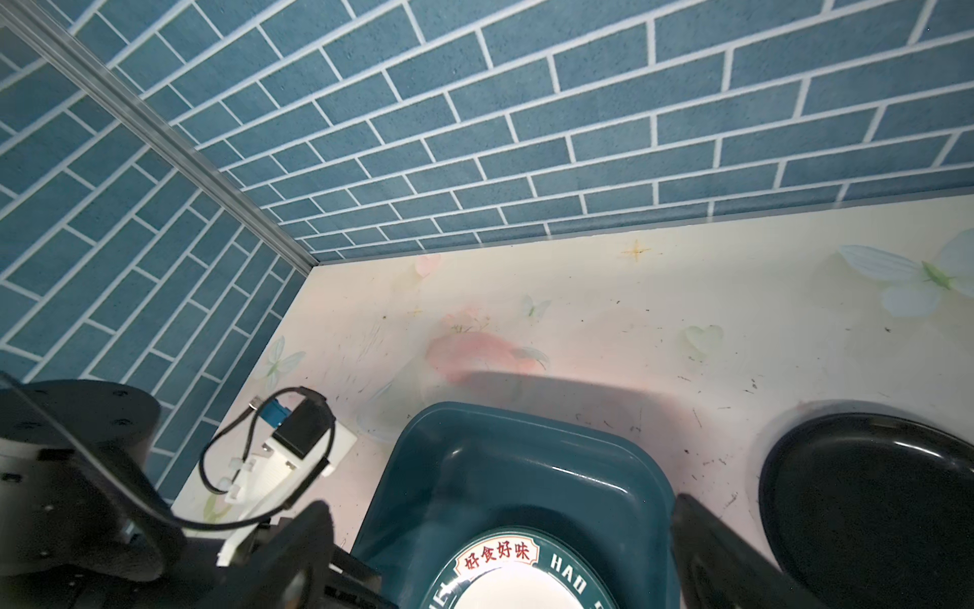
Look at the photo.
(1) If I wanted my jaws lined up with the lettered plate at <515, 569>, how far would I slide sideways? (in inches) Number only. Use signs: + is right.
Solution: +0.7
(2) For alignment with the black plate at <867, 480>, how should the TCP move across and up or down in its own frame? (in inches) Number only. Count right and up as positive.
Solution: [+10.9, -4.9]
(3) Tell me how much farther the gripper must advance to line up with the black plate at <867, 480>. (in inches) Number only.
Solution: 4.3
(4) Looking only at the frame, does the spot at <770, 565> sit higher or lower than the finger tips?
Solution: lower
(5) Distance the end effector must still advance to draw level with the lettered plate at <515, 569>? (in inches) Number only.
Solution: 4.0
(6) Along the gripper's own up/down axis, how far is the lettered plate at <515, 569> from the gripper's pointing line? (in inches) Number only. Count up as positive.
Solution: -8.3
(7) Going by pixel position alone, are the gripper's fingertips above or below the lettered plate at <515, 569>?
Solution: above
